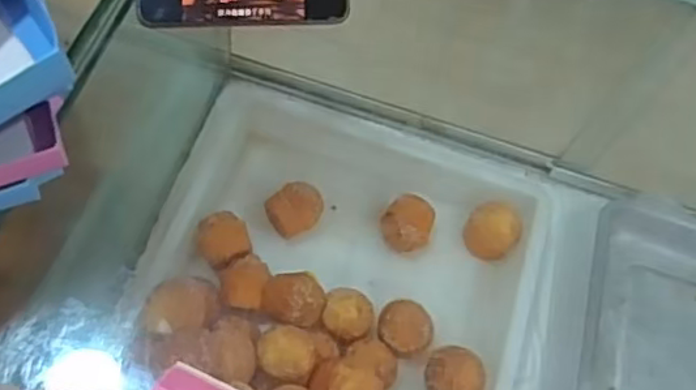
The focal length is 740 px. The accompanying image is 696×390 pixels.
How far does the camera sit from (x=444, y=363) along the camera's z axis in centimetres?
76.3

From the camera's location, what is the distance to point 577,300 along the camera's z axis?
0.835m

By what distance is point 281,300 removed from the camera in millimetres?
761

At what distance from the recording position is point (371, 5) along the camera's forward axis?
5.797ft

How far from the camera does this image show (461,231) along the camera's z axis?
0.861 meters

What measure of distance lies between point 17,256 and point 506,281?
0.525 meters

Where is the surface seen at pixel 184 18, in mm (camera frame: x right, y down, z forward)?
(-125, -134, 547)

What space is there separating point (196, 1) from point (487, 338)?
0.500m

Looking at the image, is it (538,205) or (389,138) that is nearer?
(538,205)

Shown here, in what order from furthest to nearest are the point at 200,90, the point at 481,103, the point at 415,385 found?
the point at 481,103 → the point at 200,90 → the point at 415,385

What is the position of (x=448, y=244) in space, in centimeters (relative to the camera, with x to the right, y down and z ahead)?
(10.9, 5.4, 86.0)

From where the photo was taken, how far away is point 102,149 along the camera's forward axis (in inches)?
30.18

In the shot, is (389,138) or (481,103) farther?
(481,103)

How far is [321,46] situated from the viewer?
177.2cm

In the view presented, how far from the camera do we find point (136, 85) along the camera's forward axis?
768 millimetres

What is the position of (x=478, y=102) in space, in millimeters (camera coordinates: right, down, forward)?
(282, -209, 1684)

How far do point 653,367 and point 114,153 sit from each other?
0.620m

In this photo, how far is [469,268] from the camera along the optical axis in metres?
0.857

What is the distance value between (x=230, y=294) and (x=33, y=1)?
435mm

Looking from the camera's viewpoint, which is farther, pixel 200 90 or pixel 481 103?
pixel 481 103

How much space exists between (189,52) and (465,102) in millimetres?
956

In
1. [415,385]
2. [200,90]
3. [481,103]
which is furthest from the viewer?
[481,103]

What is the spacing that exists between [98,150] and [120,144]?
0.97 inches
